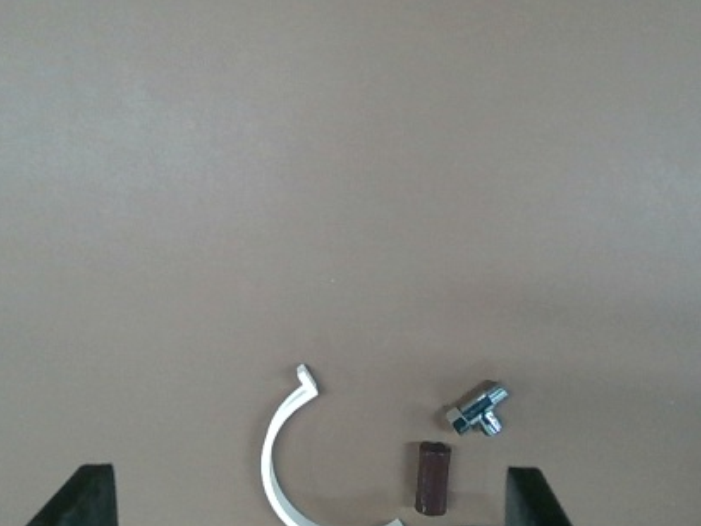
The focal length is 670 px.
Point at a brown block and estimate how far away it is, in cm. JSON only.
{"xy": [433, 478], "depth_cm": 60.8}
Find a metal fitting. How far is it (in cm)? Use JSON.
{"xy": [483, 409], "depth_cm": 61.1}
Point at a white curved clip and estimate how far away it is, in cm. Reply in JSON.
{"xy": [268, 471], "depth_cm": 61.4}
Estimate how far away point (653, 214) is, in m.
0.621
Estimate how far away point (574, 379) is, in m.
0.629
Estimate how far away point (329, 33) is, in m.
0.604
